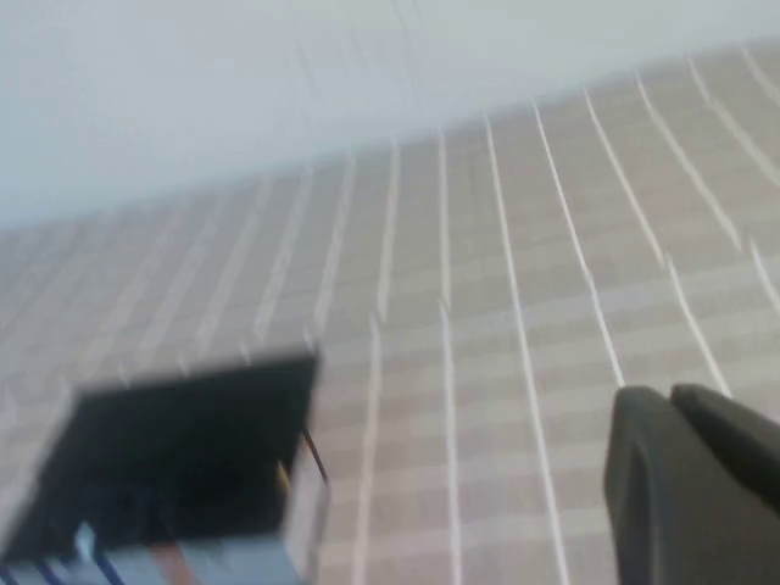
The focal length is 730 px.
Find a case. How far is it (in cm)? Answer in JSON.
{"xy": [184, 452], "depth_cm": 41.0}
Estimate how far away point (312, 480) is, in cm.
39.7
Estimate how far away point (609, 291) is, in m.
0.50
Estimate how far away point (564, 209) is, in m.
0.62
